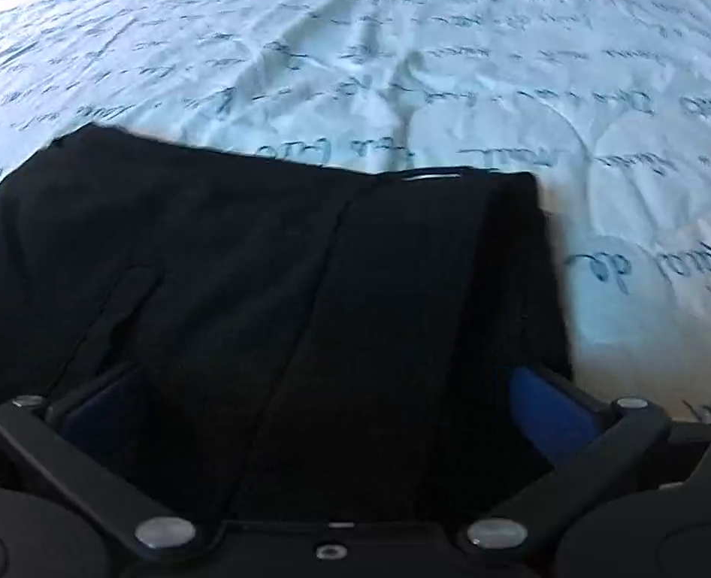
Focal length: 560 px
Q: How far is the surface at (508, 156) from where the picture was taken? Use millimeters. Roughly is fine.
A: 245 millimeters
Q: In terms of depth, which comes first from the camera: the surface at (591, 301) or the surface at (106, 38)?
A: The surface at (591, 301)
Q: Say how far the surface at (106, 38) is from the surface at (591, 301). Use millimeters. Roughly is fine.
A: 492 millimeters
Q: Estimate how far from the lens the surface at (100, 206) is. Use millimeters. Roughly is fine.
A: 230 millimeters
